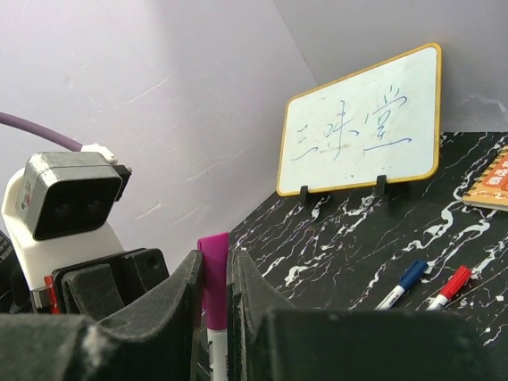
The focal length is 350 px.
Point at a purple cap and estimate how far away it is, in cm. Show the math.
Location: (212, 245)
Endpoints: (212, 236), (212, 329)
Apparent size = 329 − 236 = 93 px
True size ≈ 4.1 cm
Distance from the camera = focal length × true size ÷ apparent size = 350 × 4.1 ÷ 93 = 15.4 cm
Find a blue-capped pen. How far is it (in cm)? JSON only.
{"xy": [417, 269], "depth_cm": 39.0}
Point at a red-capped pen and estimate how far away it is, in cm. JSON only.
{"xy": [459, 280], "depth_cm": 34.9}
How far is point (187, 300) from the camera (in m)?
0.090
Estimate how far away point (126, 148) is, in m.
0.673
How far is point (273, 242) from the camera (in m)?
0.627
